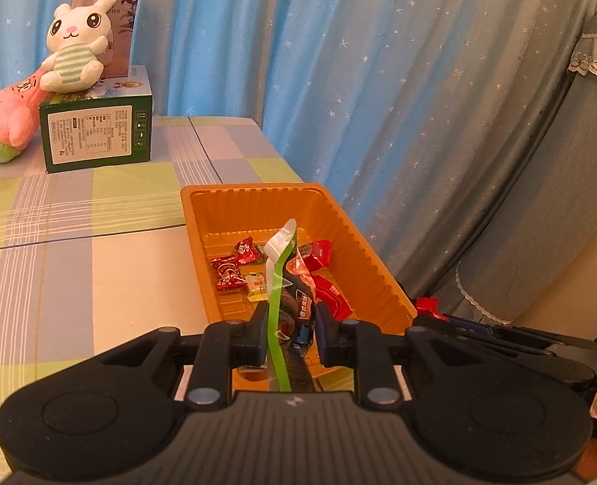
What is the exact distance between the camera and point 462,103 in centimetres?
85.3

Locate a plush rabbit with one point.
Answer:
(77,52)

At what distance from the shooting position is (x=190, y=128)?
0.64 m

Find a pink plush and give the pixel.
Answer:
(11, 122)

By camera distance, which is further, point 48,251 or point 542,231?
point 542,231

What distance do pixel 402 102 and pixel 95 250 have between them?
92.2cm

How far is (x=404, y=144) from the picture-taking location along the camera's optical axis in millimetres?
993

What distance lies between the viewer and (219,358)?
0.253 feet

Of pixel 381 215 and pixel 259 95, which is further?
pixel 381 215

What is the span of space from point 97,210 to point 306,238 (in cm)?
32.2

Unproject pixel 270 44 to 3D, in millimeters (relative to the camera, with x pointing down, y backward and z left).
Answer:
(-477, -626, 65)

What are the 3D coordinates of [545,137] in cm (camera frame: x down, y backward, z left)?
(-37.0, -78.9, -89.9)

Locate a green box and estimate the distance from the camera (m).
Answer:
[97,138], 0.417 m

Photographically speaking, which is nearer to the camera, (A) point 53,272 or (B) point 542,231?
(A) point 53,272

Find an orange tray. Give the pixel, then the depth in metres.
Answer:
(360, 245), 0.389 metres

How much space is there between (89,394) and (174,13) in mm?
776

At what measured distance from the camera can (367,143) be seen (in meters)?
0.97

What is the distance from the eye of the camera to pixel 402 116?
89.5 cm

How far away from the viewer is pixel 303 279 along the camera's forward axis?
16.0 centimetres

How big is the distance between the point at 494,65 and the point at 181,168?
98.9 centimetres

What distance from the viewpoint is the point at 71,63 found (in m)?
0.33
